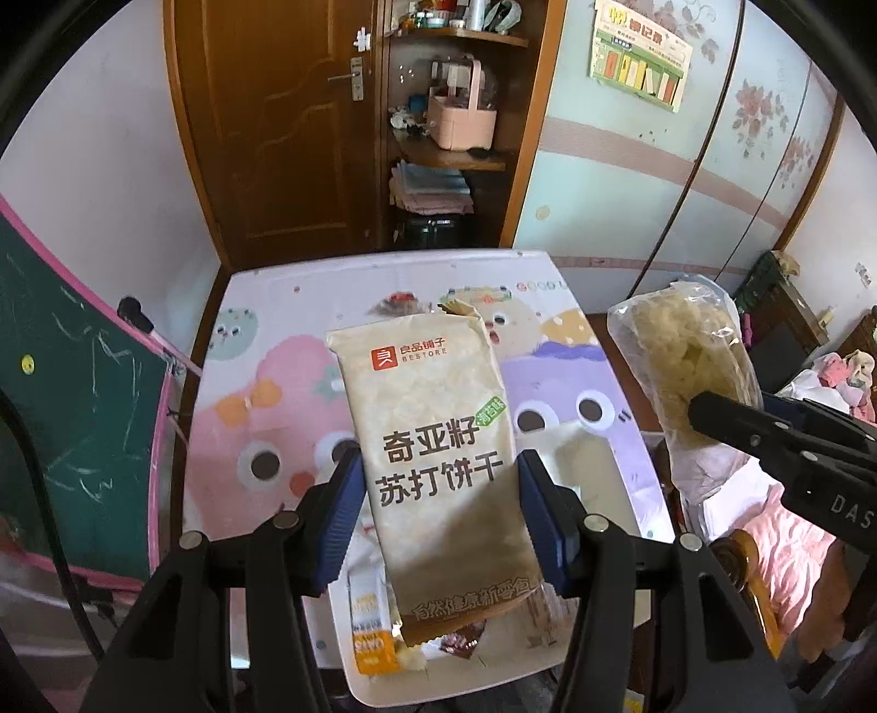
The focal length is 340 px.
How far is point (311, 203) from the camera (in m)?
1.339
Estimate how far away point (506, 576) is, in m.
0.102
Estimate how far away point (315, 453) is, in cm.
39.4
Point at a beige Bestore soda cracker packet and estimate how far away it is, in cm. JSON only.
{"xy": [425, 387], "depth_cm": 11.7}
